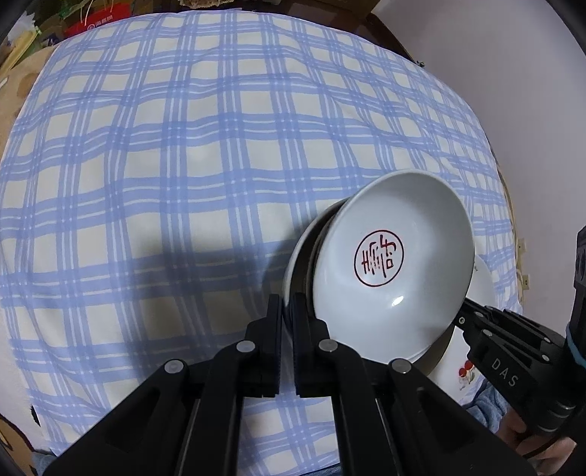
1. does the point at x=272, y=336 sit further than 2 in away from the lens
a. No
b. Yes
b
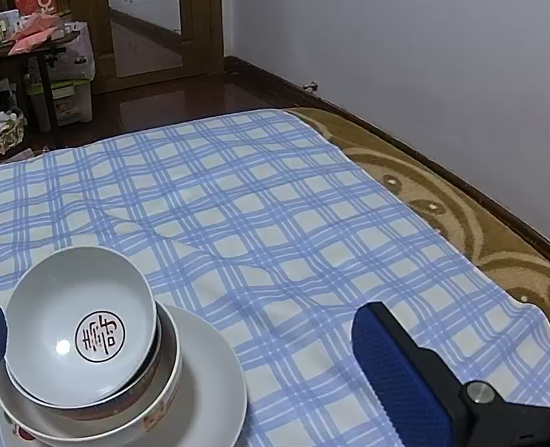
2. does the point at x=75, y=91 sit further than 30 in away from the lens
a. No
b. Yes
b
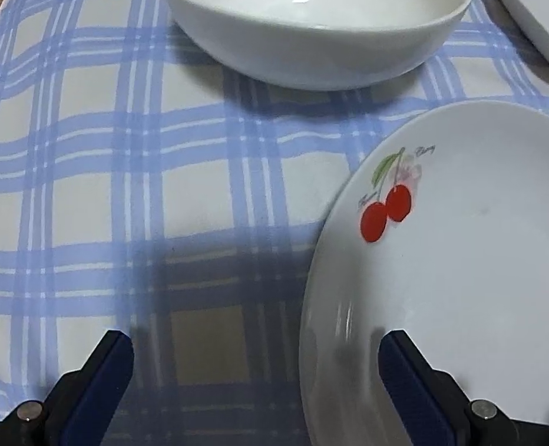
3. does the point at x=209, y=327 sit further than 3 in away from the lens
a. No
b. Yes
b
